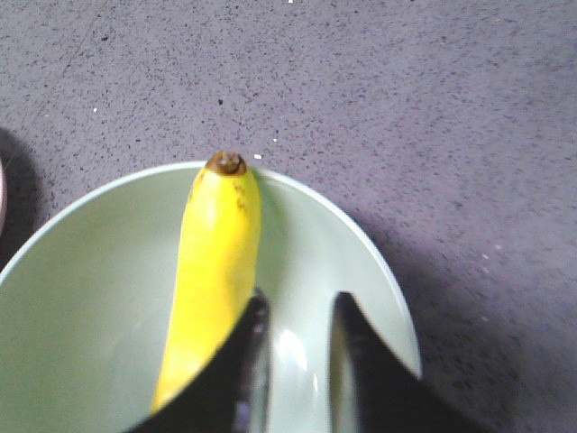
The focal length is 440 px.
Distance, the spot at pixel (98, 317) to the spot at pixel (198, 122) (cm)? Return JSON.

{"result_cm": 16.4}

Distance, the spot at pixel (301, 273) to the spot at pixel (171, 242) (cm)? Return JSON.

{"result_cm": 7.8}

Distance, the spot at pixel (215, 15) to the spot at pixel (279, 217) (cm)? Return JSON.

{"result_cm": 24.1}

How big is the depth gap between the spot at pixel (301, 273) and the spot at pixel (343, 336) (cm)? Return JSON.

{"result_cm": 16.9}

So how far away from us is the spot at pixel (171, 242) in this picture (cm)? Return JSON.

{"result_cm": 25.6}

What's the distance from my viewpoint to the spot at pixel (279, 217) (cm)? Return JSON.

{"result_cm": 23.5}

Estimate how far from the lens the spot at pixel (98, 317) is. In cm, please. Return JSON.

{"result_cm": 25.0}

How far away from the viewer does the spot at pixel (215, 15) sit (cm)? Return JSON.

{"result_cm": 39.0}

